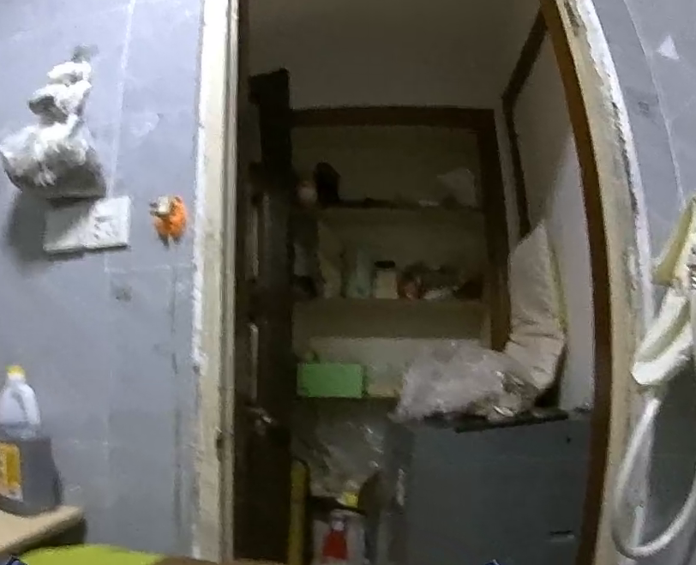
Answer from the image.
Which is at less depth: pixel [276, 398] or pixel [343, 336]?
Pixel [276, 398].
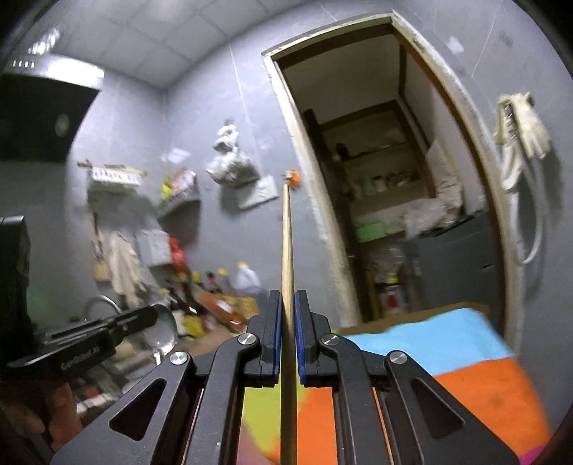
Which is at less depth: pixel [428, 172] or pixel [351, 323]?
Pixel [351, 323].
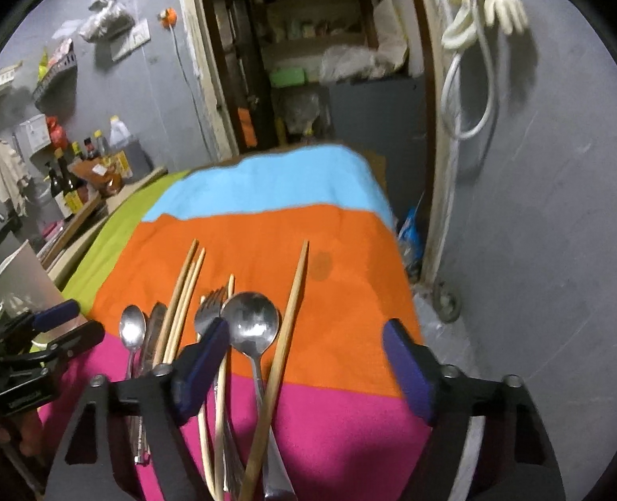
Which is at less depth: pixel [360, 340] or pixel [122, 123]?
Pixel [360, 340].
